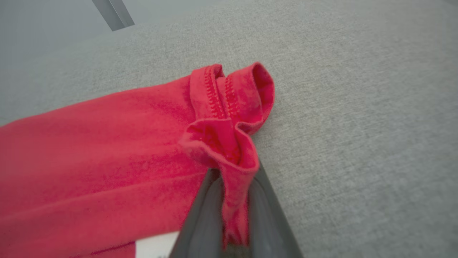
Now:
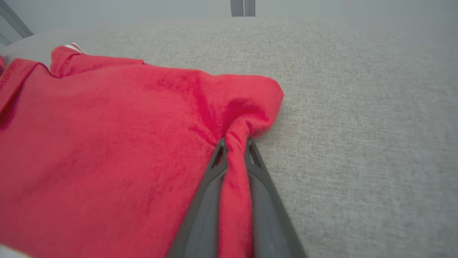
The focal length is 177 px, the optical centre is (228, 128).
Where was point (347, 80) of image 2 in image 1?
[145, 71]
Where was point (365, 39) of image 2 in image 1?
[179, 28]
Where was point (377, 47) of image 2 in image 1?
[185, 32]
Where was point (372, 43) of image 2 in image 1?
[184, 29]
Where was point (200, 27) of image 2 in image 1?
[40, 61]
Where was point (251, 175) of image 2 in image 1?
moved
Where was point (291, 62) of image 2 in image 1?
[102, 71]
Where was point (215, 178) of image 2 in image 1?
moved
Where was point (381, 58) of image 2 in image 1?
[183, 42]
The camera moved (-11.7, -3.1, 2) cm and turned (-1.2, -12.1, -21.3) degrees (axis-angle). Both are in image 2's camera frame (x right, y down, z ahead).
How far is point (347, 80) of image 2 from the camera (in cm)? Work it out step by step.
Same point in image 1: (145, 71)
Lens distortion: small
Corrected for the turn = (145, 71) rotated by (1.2, 12.1, 21.3) degrees = (211, 52)
Disparity in x = 211 - 347 = -136 px
Pixels from centre = 211 - 228 = -17 px
Depth = (focal length * move right - pixels from centre * move ahead) / disparity = (177 * (-11.7) - (-17) * 2) / (-136) = (-2070.9 - (-34)) / (-136) = -2036.9 / (-136) = 15.0 cm
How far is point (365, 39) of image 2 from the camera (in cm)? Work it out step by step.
Same point in image 1: (179, 28)
Lens distortion: small
Corrected for the turn = (179, 28) rotated by (1.2, 12.1, 21.3) degrees = (256, 20)
Disparity in x = 256 - 365 = -109 px
Pixels from centre = 256 - 228 = 28 px
Depth = (focal length * move right - pixels from centre * move ahead) / disparity = (177 * (-11.7) - 28 * 2) / (-109) = (-2070.9 - 56) / (-109) = -2126.9 / (-109) = 19.5 cm
